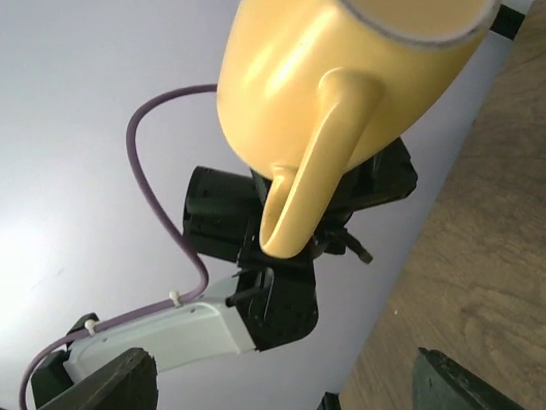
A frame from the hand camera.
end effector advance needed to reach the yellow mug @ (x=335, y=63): 1.7 inches
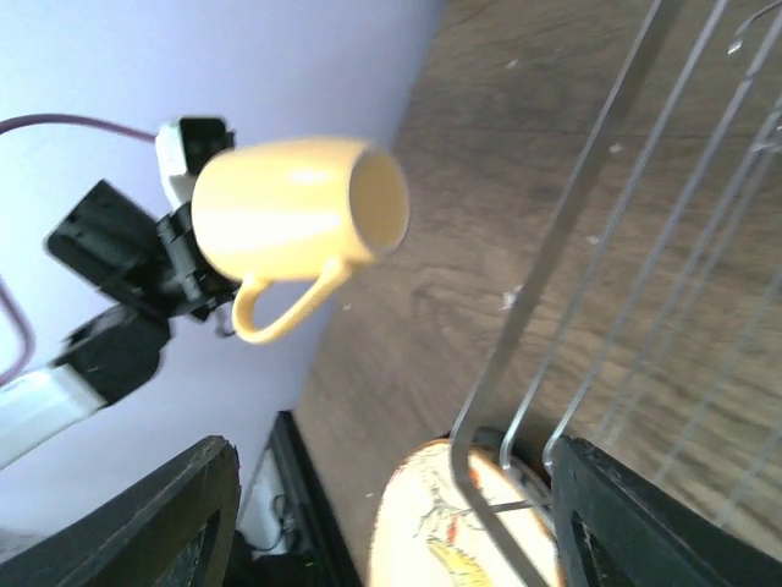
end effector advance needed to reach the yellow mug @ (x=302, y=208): 5.8 inches
